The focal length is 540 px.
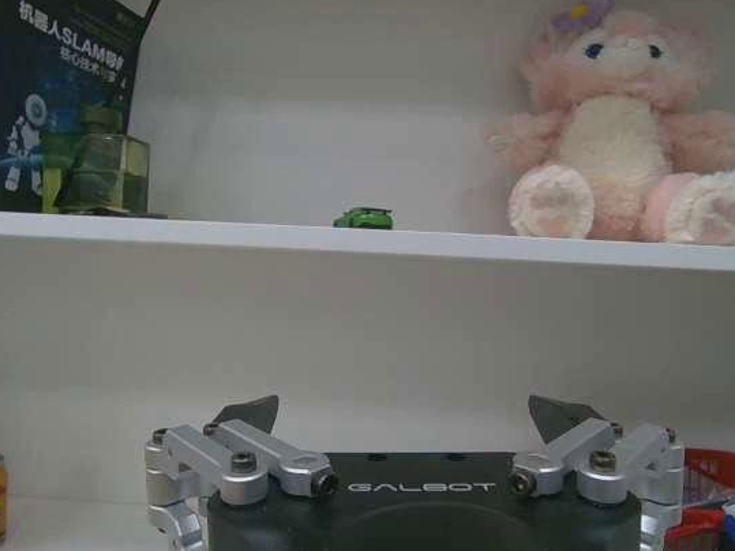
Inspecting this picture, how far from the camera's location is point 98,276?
0.670 metres

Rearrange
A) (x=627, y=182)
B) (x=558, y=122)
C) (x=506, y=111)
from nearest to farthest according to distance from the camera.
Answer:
(x=627, y=182) → (x=558, y=122) → (x=506, y=111)

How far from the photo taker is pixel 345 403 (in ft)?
2.154

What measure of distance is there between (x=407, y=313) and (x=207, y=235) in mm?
298

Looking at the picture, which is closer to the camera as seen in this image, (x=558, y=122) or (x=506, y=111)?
(x=558, y=122)

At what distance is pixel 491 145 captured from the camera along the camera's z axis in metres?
0.545

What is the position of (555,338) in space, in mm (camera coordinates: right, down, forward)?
(225, 76, 641)

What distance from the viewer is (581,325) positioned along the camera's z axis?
0.638 m

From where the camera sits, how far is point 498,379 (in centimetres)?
64.5

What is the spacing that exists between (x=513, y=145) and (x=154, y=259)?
0.441 meters

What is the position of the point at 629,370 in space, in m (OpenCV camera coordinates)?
(0.313, 0.113, 0.636)

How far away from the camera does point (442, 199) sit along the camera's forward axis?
643mm

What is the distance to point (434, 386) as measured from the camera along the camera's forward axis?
0.650 metres

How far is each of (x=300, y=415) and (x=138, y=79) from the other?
45.4cm

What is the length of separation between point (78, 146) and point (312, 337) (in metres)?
0.323

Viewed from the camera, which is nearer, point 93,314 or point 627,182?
point 627,182

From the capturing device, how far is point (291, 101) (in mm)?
649

